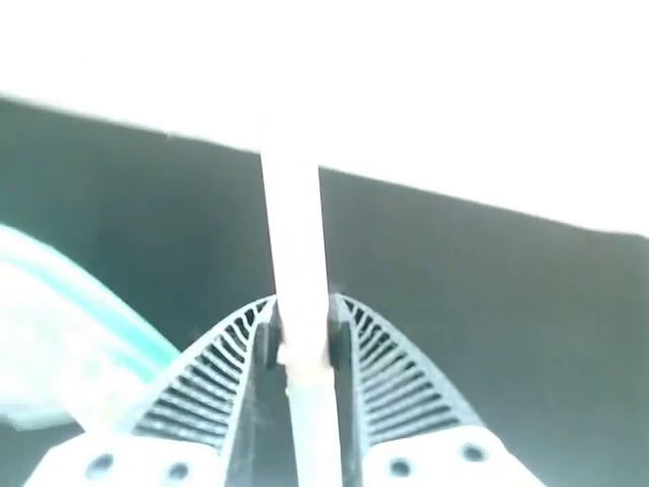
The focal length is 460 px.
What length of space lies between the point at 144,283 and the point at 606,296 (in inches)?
14.58

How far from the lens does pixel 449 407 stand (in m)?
0.089

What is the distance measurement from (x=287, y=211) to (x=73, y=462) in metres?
0.072

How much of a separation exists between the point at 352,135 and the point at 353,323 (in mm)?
311

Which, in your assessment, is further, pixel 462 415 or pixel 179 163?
pixel 179 163

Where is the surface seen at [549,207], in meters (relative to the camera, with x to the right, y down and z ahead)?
(0.190, -0.032, 0.409)

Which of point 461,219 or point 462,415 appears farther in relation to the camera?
point 461,219

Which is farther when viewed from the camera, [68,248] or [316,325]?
[68,248]

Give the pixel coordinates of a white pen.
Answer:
[294,233]

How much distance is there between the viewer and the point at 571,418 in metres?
0.306

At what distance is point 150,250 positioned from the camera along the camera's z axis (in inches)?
15.67

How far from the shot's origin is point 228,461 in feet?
0.256

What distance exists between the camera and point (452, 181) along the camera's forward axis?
415mm

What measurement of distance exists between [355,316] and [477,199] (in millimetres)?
325

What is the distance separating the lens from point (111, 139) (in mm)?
478

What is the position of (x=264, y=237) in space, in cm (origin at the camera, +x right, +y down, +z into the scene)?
(-6.3, -0.5, 40.3)

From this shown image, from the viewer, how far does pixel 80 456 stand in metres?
0.073

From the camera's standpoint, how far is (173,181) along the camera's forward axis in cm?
44.4
